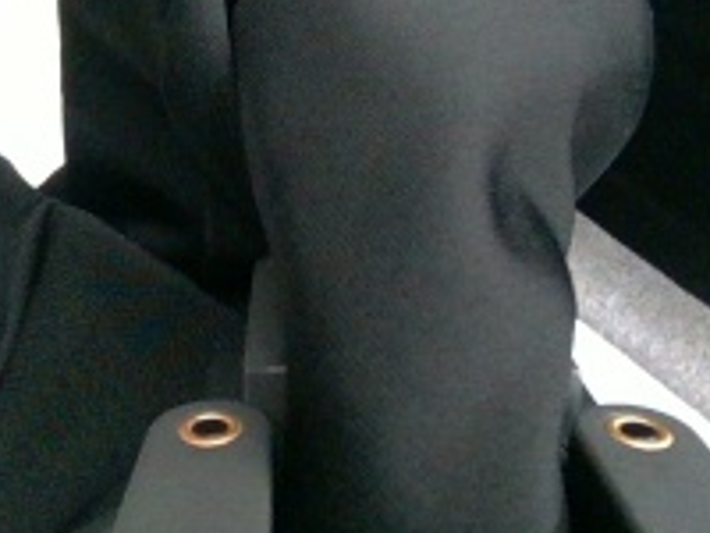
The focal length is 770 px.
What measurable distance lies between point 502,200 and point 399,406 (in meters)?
0.02

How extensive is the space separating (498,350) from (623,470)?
0.61 inches

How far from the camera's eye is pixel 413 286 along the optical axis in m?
0.08

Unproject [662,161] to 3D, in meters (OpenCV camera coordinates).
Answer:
(0.516, -0.177, 1.328)

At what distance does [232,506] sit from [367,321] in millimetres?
22

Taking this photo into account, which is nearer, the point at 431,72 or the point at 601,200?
the point at 431,72

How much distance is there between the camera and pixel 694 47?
1.18m

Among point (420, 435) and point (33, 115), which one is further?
point (33, 115)

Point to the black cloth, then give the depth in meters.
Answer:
(410,190), 0.077 meters

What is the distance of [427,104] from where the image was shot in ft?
0.25

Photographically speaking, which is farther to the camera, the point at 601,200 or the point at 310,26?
the point at 601,200

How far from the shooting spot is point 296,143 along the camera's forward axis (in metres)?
0.08

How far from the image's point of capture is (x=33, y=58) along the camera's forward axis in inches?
19.64

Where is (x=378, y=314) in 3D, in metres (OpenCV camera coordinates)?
(0.002, 0.005, 0.076)

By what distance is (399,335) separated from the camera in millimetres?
75

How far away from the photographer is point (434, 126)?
0.08 metres

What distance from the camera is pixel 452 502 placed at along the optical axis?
72mm
